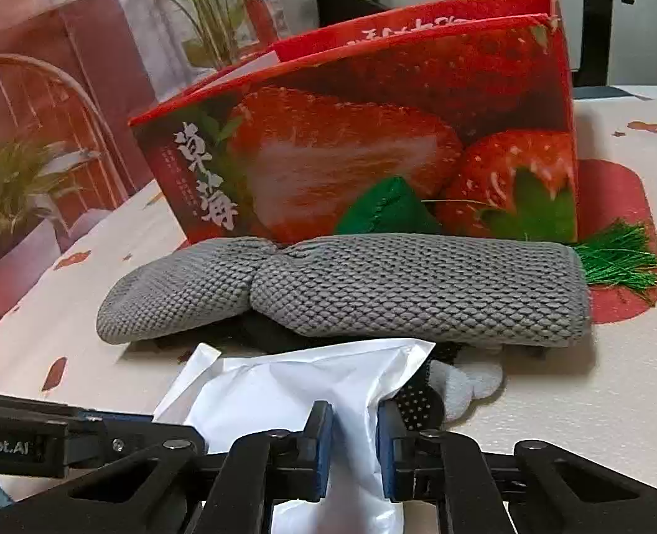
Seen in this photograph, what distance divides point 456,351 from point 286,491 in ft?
0.417

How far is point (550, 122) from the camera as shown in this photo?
20.2cm

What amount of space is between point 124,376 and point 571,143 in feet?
0.991

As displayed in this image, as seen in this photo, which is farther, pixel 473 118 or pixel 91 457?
pixel 473 118

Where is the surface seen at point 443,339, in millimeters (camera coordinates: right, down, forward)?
(46, 29, 181)

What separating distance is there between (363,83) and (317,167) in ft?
0.215

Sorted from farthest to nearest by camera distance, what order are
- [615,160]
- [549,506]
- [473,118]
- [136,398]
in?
1. [615,160]
2. [136,398]
3. [473,118]
4. [549,506]

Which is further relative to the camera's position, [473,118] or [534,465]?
[473,118]

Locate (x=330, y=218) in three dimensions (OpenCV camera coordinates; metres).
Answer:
(0.001, -0.032, 0.306)

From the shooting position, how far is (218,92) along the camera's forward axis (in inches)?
10.94

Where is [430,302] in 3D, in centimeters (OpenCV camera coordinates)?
(4.0, 1.4, 18.0)

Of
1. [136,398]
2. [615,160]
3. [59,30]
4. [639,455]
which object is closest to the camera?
[639,455]

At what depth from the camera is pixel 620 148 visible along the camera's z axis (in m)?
0.312

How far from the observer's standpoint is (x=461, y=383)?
175 millimetres

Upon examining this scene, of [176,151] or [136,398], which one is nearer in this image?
[136,398]

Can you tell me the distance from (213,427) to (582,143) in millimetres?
347

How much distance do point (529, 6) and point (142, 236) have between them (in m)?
0.456

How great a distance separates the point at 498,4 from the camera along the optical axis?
0.355 m

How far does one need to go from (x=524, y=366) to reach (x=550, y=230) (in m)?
0.093

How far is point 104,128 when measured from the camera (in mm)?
603

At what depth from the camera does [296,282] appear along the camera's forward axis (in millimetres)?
208

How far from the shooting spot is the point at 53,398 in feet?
0.965

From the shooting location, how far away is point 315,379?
157 mm
